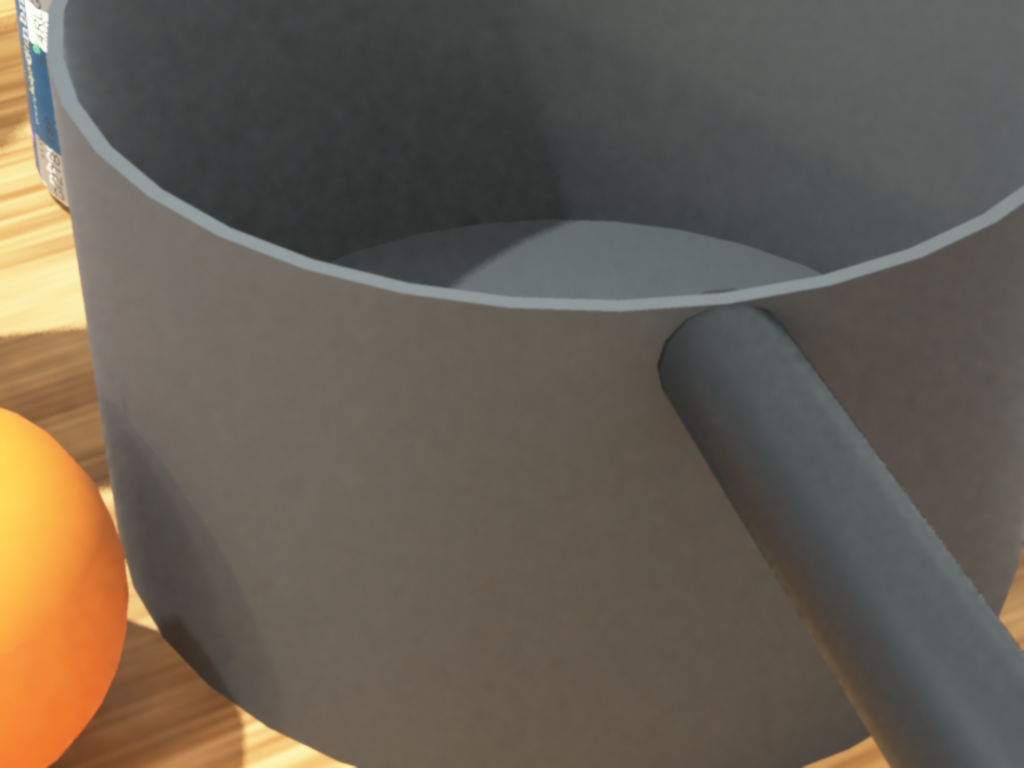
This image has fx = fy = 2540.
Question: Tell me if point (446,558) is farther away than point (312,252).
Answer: No.

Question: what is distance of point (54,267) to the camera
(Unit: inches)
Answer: Its depth is about 24.0 inches.

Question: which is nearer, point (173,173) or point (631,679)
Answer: Point (631,679) is the nearer one.

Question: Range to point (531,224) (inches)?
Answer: Estimated at 24.4 inches.

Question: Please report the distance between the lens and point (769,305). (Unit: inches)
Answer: Around 15.9 inches.

